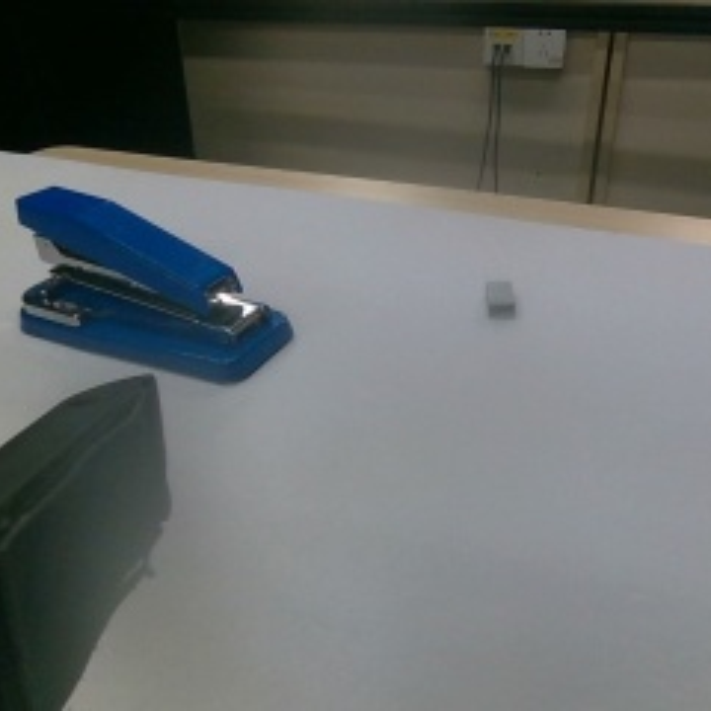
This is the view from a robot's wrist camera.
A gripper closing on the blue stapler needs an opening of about 0.06 metres.
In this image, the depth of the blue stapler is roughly 0.29 metres.
